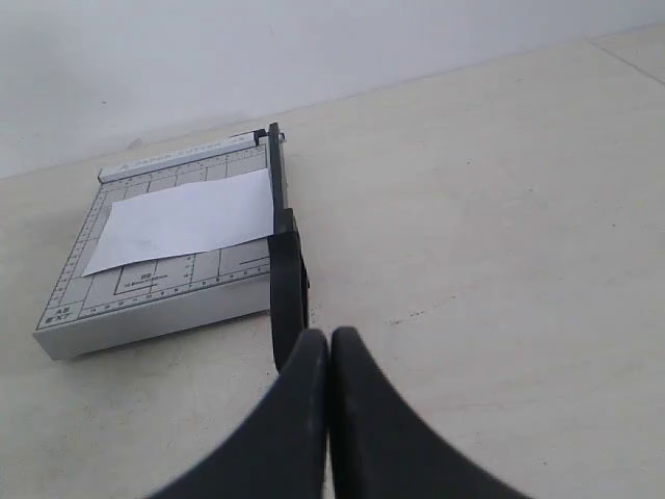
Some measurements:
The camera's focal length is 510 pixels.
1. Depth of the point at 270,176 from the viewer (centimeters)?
46.7 centimeters
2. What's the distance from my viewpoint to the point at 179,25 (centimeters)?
59.2 centimeters
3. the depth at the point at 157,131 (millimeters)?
671 millimeters
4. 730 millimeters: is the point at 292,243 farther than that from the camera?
no
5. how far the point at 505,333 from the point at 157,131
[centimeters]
52.0 centimeters
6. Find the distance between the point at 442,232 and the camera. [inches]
16.3 inches
